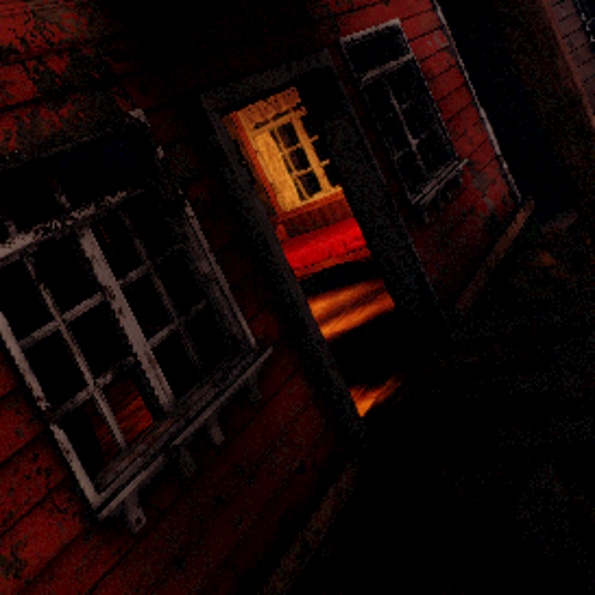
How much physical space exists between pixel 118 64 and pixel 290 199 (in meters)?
5.92

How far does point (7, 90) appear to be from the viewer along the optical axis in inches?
114

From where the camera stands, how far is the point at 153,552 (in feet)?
9.91

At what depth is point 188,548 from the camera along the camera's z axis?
318 centimetres

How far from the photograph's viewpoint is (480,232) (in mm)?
7247

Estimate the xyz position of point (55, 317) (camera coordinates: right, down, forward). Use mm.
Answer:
(-1070, 90, 2921)

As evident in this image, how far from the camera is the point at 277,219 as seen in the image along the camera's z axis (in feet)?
31.5

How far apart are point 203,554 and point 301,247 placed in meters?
5.30

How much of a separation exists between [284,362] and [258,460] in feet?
2.10

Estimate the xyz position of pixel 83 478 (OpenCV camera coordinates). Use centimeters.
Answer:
(-88, 74, 275)

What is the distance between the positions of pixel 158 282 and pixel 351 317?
3.75 m

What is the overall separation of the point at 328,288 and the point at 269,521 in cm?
497

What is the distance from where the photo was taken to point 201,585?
320cm

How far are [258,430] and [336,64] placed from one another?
10.4 ft

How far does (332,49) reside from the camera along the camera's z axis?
5.64 meters

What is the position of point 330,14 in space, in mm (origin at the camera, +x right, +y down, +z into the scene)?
(217, -2279, 5719)

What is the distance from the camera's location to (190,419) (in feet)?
10.9

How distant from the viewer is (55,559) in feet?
8.58
